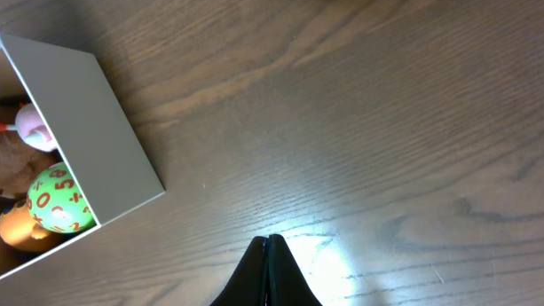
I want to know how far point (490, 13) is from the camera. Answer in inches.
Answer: 9.9
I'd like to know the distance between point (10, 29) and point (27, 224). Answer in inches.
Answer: 9.6
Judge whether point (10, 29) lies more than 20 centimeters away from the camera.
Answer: yes
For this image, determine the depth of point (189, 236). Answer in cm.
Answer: 34.1
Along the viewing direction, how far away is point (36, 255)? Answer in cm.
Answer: 31.4
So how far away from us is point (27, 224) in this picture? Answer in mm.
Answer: 295
